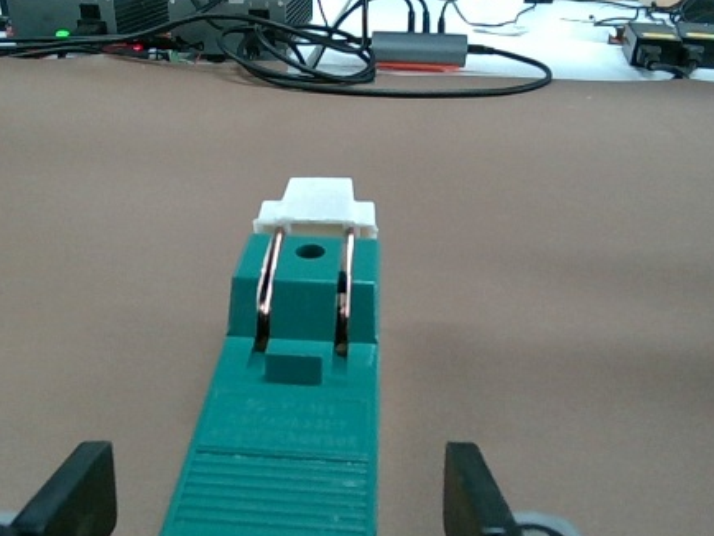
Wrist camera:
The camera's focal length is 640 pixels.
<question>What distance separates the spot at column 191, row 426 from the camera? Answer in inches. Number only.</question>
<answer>7.5</answer>
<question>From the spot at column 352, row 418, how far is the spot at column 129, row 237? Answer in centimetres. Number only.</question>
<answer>18.1</answer>
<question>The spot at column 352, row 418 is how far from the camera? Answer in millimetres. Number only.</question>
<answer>153</answer>
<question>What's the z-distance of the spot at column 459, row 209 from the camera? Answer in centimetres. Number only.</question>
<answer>33.0</answer>
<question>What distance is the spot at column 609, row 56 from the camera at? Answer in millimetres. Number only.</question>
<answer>726</answer>
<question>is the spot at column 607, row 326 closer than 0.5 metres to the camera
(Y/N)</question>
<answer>Y</answer>
